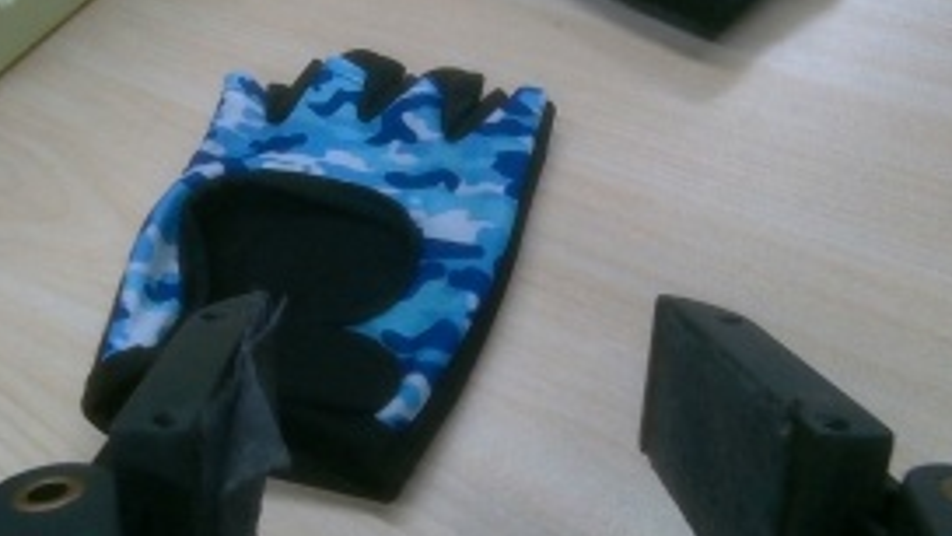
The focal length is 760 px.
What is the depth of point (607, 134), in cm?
19.8
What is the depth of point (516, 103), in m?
0.194
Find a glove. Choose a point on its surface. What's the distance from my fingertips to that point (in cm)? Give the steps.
Where the fingertips would meet: at (450, 342), depth ~ 11.2 cm
Glove: at (348, 201), depth ~ 17.9 cm
Forward = object depth - fingertip depth = 17.9 - 11.2 = 6.7 cm
Right of the fingertips ~ -1.9 cm
Down from the fingertips ~ -2.9 cm
Straight-line distance = sqrt(forward**2 + right**2 + down**2) = sqrt(6.7**2 + (-1.9)**2 + (-2.9)**2) = 7.5 cm
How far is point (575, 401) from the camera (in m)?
0.157
